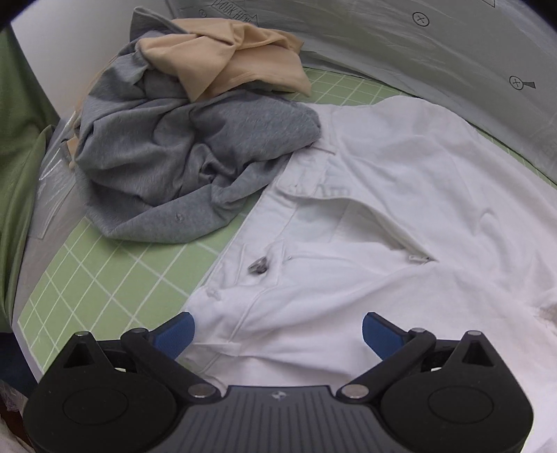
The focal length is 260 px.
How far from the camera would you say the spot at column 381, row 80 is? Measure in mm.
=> 382 mm.
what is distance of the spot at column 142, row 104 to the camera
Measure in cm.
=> 20.8 cm.
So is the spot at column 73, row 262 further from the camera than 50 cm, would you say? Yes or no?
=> No.
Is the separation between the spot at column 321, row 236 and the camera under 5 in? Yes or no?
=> No.
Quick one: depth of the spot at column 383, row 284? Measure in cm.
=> 17.6 cm.
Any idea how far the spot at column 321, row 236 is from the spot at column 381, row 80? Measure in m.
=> 0.385 m.
